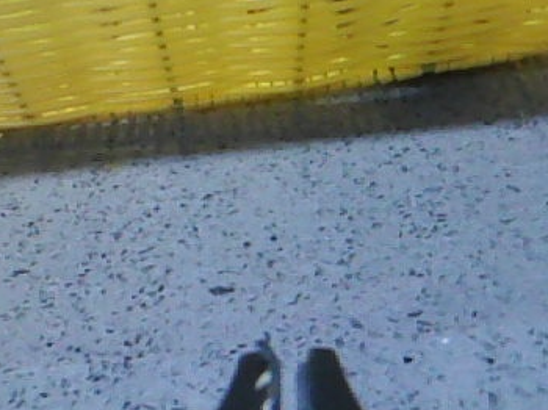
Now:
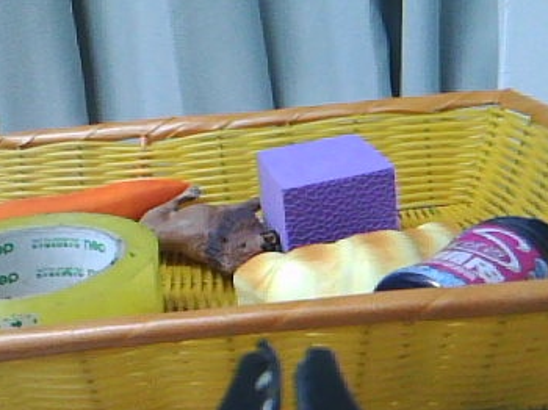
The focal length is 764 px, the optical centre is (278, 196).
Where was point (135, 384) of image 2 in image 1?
[40, 38]
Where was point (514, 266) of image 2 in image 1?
out of view
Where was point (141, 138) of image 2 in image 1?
out of view
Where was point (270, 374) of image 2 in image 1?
on the gripper
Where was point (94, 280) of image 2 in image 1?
out of view
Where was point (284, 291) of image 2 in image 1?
out of view
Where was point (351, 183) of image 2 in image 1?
out of view
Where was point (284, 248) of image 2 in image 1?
out of view
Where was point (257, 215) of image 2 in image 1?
out of view
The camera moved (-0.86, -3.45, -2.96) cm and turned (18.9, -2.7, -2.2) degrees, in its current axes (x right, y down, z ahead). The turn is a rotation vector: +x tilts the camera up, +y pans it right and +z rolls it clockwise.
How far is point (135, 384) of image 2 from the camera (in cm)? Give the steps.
In image 1: (40, 38)
Lens distortion: small
Without the rotation = (40, 38) rotated by (-18.9, 2.7, 2.2) degrees = (84, 285)
Shift in y = 285 - 384 = -99 px
Pixels from centre = 285 - 196 = 89 px
Depth = (focal length · move down - pixels from centre · move ahead) / shift = (764 · (-3.45) - 89 · (-2.96)) / (-99) = (-2635.8 - (-263.44)) / (-99) = -2372.36 / (-99) = 24.0 cm
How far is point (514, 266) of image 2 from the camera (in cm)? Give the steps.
In image 1: out of view, so can't triangulate
Depth ≈ 29.7 cm
